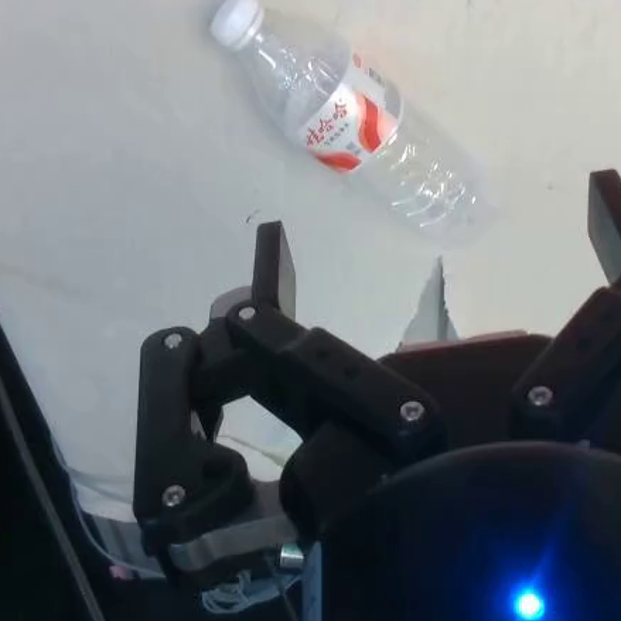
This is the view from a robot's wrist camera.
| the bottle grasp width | 6.5 centimeters. |
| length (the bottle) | 22.4 centimeters. |
